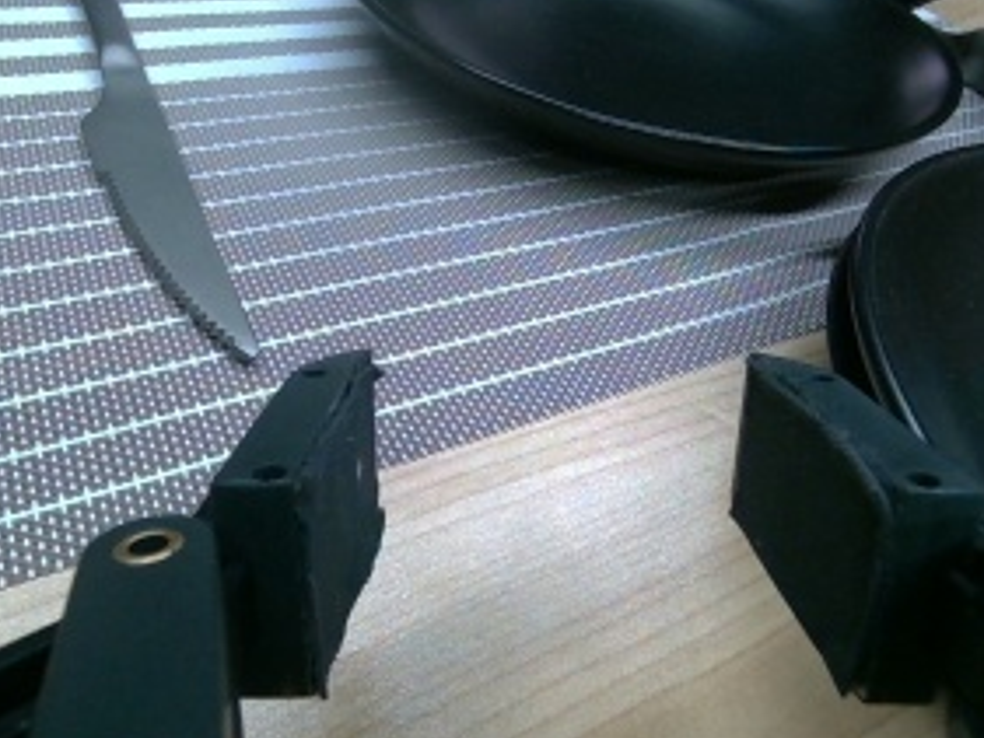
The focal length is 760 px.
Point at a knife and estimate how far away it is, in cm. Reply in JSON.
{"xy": [155, 173], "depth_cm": 18.8}
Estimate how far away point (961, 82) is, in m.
0.240
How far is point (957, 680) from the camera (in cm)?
6.8
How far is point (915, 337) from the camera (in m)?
0.148
